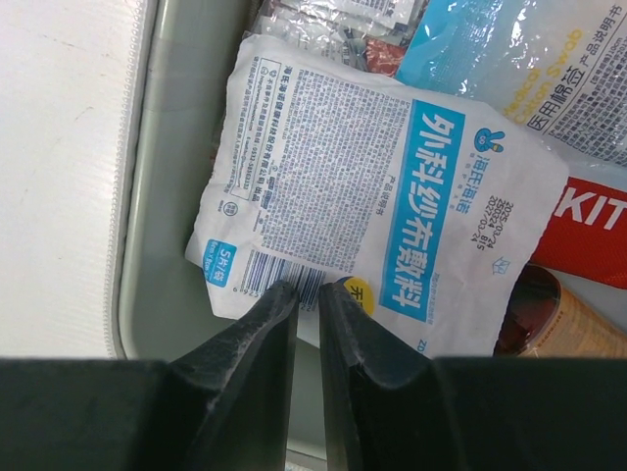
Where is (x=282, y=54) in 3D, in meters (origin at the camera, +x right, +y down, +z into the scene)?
(-0.010, -0.058, 0.135)

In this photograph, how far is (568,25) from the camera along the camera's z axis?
125 millimetres

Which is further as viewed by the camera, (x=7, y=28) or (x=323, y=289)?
(x=7, y=28)

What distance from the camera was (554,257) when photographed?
0.568ft

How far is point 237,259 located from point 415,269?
0.061 meters

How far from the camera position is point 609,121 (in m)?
0.133

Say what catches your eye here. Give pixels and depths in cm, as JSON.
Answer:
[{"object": "blue-striped gauze packet", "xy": [372, 196], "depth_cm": 14.0}]

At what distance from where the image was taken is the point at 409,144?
0.136 m

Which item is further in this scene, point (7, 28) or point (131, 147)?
point (7, 28)

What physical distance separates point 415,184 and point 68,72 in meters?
0.167

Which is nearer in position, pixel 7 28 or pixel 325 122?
pixel 325 122

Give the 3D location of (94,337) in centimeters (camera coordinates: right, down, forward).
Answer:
(-12.7, 5.9, 24.4)

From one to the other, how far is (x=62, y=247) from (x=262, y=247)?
14.1 centimetres

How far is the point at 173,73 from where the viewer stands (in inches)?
4.53

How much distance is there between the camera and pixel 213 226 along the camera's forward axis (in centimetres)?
14.7

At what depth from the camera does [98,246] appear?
0.222 m

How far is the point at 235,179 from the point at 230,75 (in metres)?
0.041

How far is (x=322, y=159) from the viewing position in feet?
0.452
